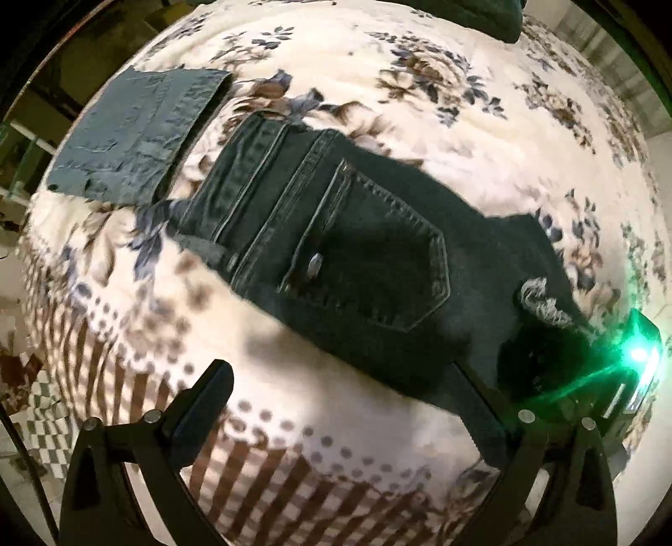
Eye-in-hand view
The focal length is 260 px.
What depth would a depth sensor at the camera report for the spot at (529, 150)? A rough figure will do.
The depth is 237 mm.
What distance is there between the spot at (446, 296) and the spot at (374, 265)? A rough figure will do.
About 63 mm, straight-line.
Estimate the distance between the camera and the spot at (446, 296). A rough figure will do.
That's 190 mm.
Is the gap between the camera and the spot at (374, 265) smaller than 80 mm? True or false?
False.
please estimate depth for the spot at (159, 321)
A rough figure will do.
That's 188 mm.
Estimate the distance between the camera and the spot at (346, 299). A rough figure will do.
It's 184 mm away.
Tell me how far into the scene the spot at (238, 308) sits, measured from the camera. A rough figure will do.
Roughly 194 mm from the viewpoint.
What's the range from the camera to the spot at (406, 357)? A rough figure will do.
About 186 mm.
